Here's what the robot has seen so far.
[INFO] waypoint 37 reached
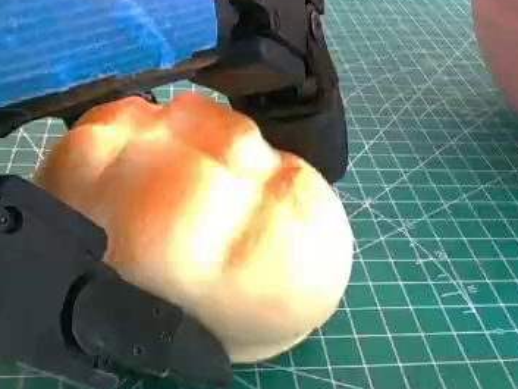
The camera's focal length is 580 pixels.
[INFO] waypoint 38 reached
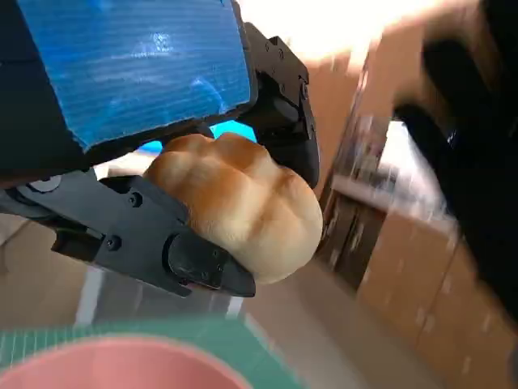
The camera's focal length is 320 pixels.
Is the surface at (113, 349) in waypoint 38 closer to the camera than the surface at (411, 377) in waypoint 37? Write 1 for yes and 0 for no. 0
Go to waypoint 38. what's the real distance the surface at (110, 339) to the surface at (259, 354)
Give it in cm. 25.1 cm
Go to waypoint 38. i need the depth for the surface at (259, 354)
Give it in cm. 44.3 cm
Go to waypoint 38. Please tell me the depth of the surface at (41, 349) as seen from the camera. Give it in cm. 34.5 cm
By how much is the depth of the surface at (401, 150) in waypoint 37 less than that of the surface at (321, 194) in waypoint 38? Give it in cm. 291.9 cm
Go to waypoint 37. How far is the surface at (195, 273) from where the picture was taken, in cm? 11.1 cm
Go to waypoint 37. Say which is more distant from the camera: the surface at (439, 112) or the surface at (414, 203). The surface at (439, 112)
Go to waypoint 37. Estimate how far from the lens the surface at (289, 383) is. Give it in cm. 14.2 cm
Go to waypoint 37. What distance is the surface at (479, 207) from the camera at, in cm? 21.0 cm
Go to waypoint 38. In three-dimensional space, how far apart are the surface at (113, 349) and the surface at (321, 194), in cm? 300.1 cm
